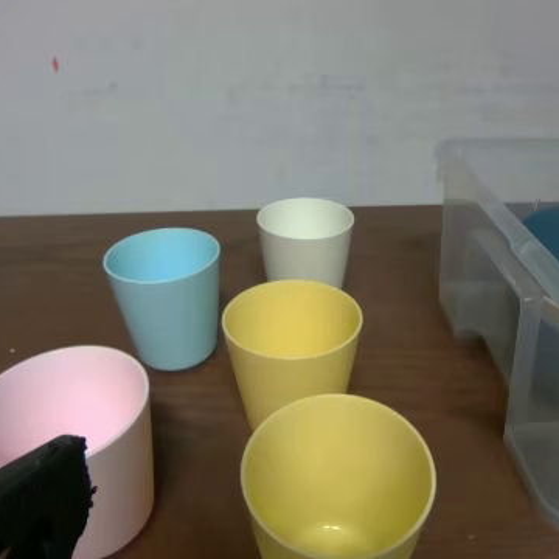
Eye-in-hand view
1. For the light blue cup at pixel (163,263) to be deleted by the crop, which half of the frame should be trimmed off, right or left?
left
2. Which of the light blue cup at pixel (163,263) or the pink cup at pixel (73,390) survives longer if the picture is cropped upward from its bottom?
the light blue cup
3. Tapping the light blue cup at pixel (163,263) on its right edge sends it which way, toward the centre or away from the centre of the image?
away from the centre
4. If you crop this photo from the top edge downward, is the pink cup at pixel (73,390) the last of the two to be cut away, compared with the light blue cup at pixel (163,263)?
yes
